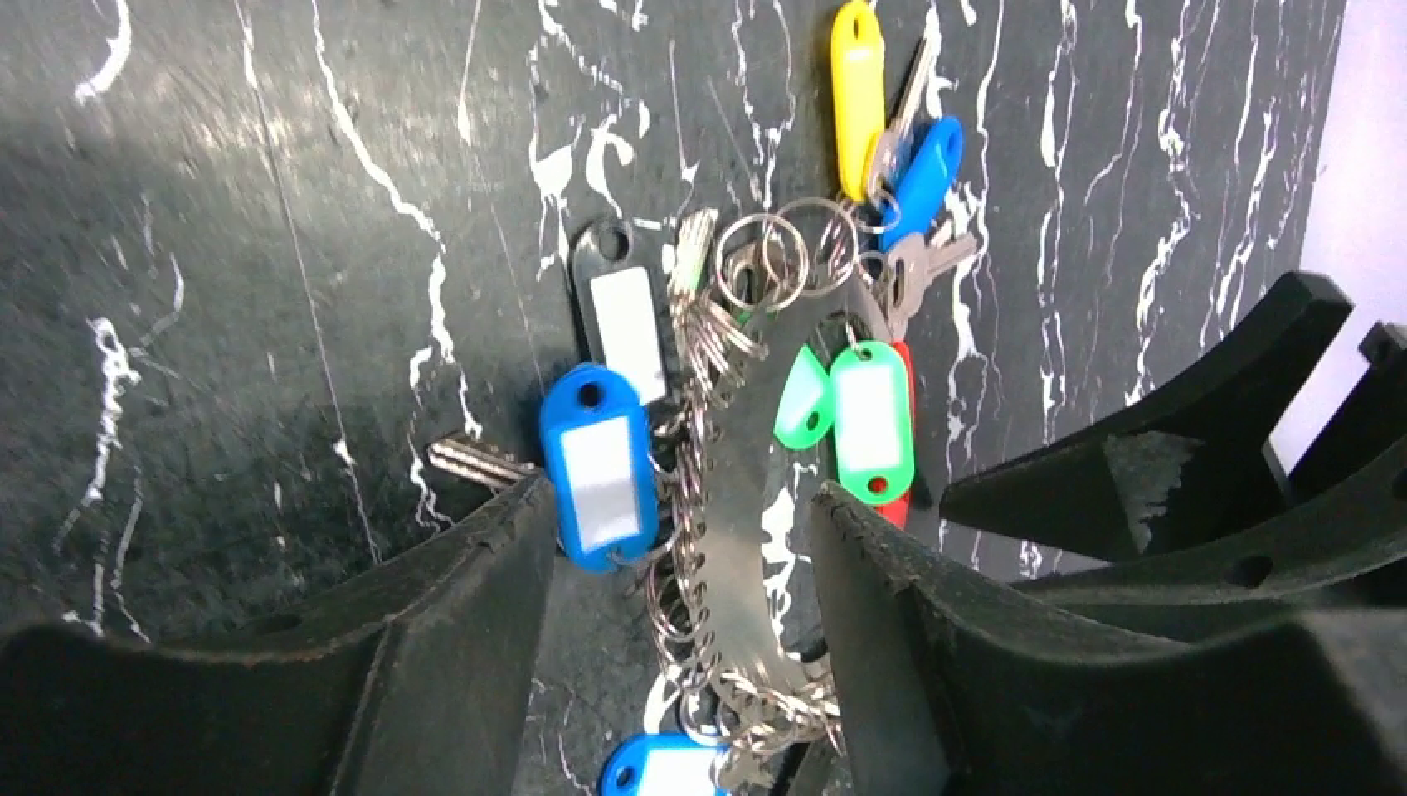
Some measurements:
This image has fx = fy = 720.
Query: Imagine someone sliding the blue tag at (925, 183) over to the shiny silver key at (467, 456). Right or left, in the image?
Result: left
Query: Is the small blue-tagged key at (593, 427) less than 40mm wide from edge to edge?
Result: Yep.
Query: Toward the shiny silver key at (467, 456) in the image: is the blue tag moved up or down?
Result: down
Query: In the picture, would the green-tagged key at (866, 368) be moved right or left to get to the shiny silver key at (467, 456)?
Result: left
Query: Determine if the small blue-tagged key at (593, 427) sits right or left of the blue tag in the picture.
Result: left
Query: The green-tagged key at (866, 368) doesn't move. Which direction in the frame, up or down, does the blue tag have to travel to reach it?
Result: down
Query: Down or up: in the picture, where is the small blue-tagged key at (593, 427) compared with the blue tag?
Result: down
